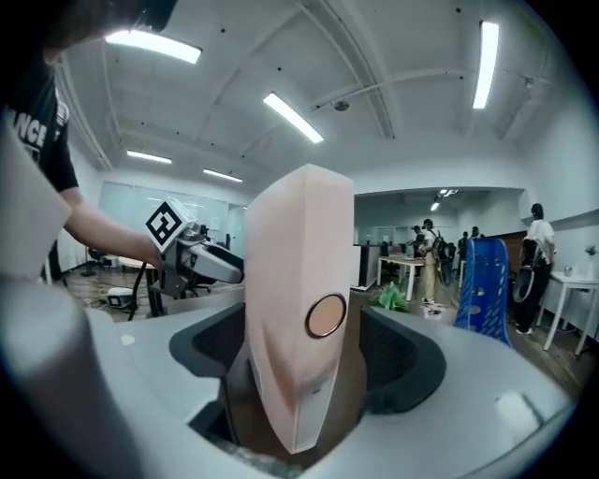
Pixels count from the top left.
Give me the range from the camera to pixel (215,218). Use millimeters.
4793 mm
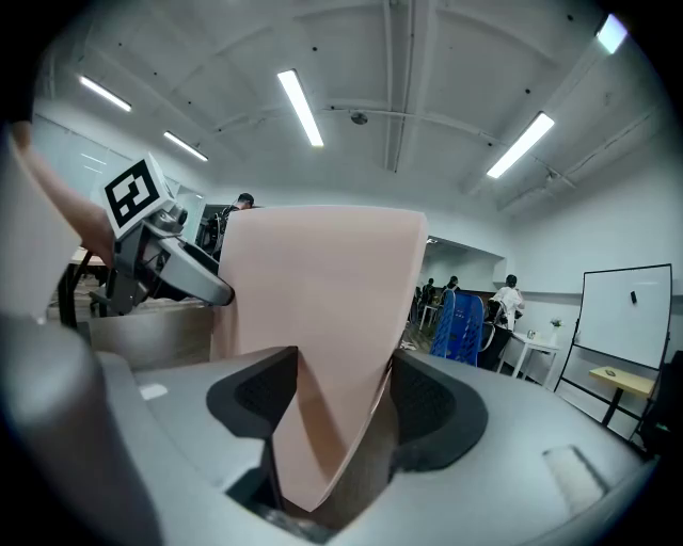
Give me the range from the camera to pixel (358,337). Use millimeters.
88 mm
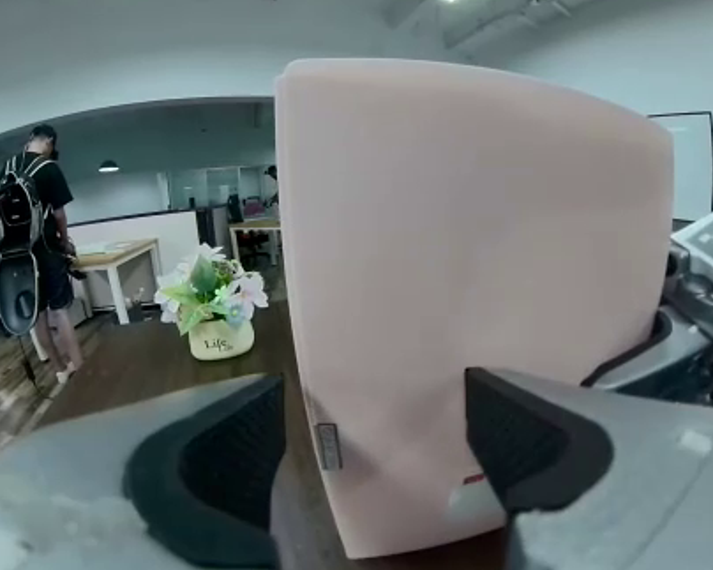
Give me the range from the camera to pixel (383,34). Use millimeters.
2362 mm
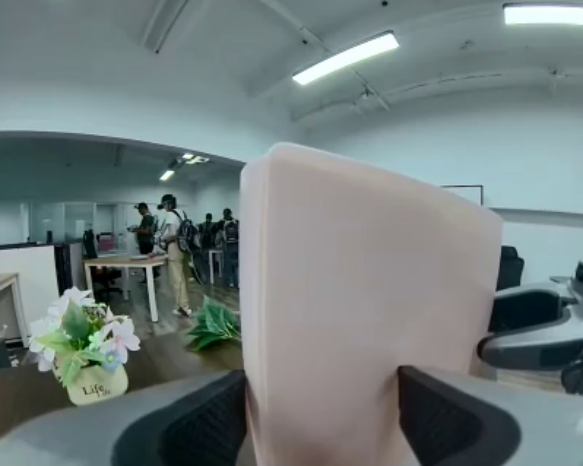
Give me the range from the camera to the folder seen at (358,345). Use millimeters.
68 mm
